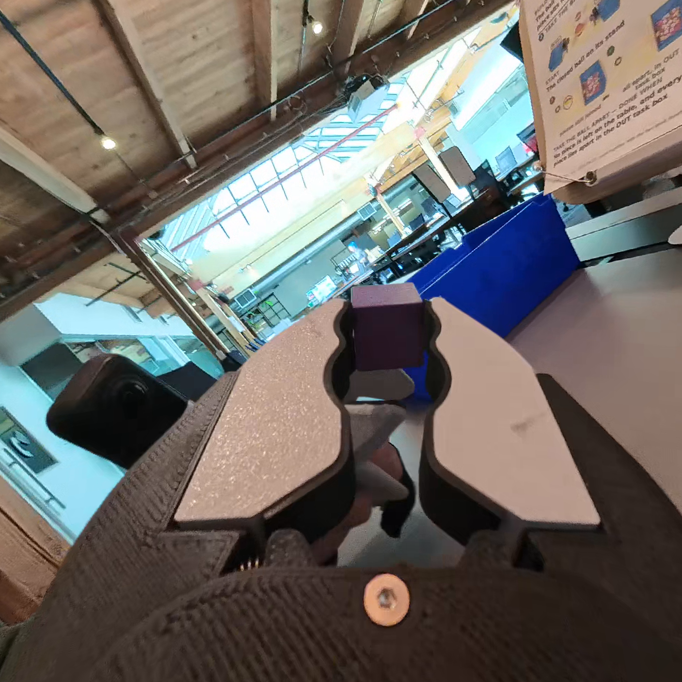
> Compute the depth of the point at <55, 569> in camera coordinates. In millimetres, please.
802 mm
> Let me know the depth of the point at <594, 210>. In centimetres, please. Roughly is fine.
199 cm
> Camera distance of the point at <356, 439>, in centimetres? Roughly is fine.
14 cm
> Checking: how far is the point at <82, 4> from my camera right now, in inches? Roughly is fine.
112 in
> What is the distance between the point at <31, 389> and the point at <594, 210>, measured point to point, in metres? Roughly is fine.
5.91 m
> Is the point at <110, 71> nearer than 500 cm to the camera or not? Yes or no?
yes
